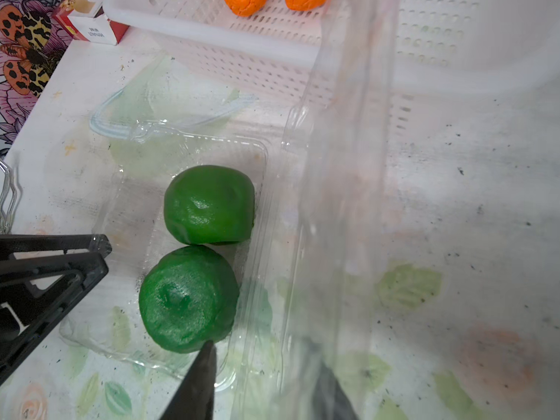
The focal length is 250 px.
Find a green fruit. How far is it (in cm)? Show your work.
Position in the image: (189, 292)
Edges: (141, 315), (236, 283)
Span in pixels = √((236 − 141)² + (315 − 283)²) = 100 px
True span ≈ 7.5 cm
Depth = focal length × true span ÷ span in pixels = 250 × 7.5 ÷ 100 = 18.8 cm
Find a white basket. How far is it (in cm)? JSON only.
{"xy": [474, 35], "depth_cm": 22.4}
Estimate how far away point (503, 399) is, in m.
0.149
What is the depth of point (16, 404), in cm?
25.3
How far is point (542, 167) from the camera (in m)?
0.179
